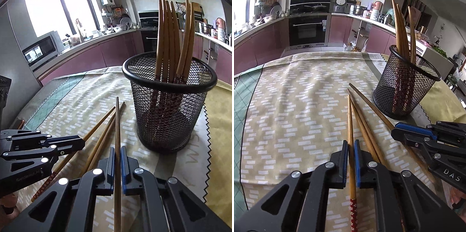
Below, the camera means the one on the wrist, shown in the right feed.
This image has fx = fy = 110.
So how far away from us is the light wooden chopstick seen at column 349, row 121 in this picture? Answer in a sentence.
I'd estimate 15 centimeters.

Note to self: check how much farther the patterned tablecloth seen at column 299, row 100 is from the camera than pixel column 335, row 186. Tell me briefly.
Around 10 centimeters, I think.

Looking at this photo, what's the depth of the oven seen at column 308, row 30? Tell me briefly.
157 centimeters from the camera.

Pixel column 308, row 123 — depth? Tell me briefly.
Roughly 14 centimeters from the viewpoint.

If I'm looking through this camera, how far away is pixel column 326, row 69? Tell me briefly.
Estimated at 23 centimeters.

What depth does the camera see pixel column 309, row 109 at? Tell me briefly.
Maybe 16 centimeters.

What is the distance between the camera and pixel column 410, row 89? Tell me briefly.
Somewhere near 13 centimeters.

What distance is pixel column 381, row 142 from the camera at? Answer in a sentence.
I'd say 15 centimeters.

